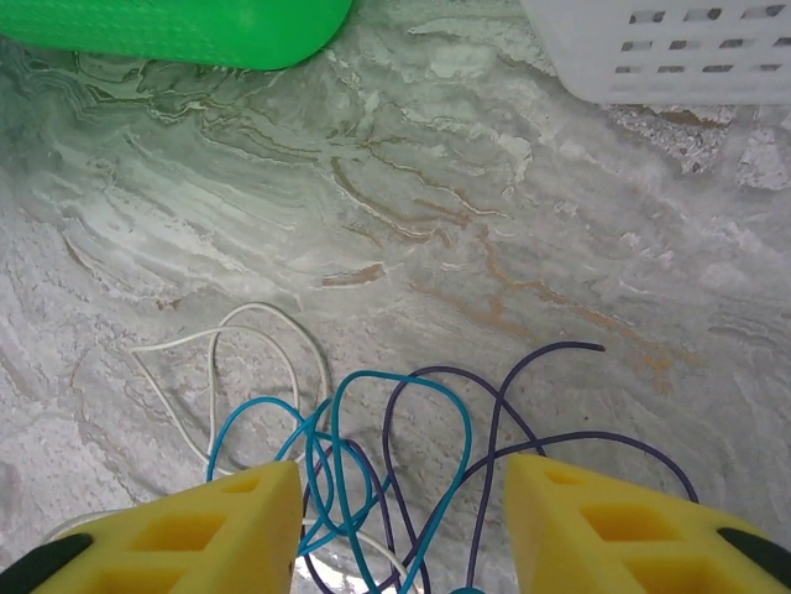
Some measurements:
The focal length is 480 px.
Is the white basket near (690, 52) right of the gripper or left of it? Format: JSON
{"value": "right"}

how much to move the arm left or right and up or down so it lines up with the green basket near (245, 34)
[centimeters] Format: JSON Count right and down as positive.
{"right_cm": -5, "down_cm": -8}

What forward distance along the approach axis separates the fingertips from the green basket near (245, 34)? [centimeters] Format: JSON
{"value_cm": 12}

In the picture from the camera on the wrist, what's the up/down difference between the white basket near (690, 52) and the gripper's direction line? [centimeters] Format: JSON Count down as positive.
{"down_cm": -8}

